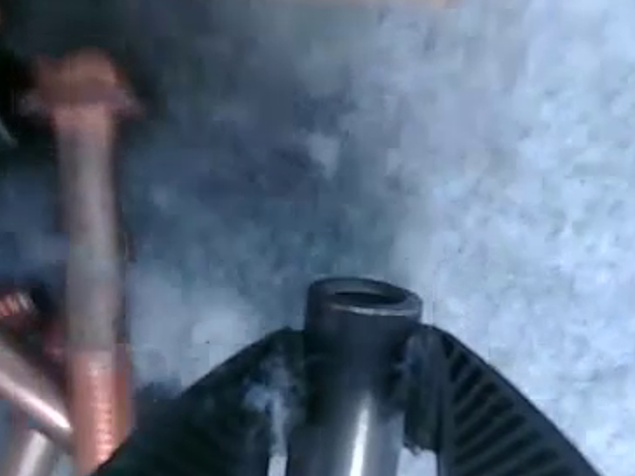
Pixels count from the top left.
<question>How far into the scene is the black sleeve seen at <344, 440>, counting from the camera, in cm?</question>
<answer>~11.6 cm</answer>
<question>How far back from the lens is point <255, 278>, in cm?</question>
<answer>~13.8 cm</answer>
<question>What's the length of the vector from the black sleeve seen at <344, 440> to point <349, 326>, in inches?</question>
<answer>~0.7 in</answer>
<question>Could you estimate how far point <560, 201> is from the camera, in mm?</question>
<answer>~132 mm</answer>
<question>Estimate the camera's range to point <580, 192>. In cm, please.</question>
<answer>~13.1 cm</answer>
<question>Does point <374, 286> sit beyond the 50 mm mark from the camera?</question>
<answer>yes</answer>
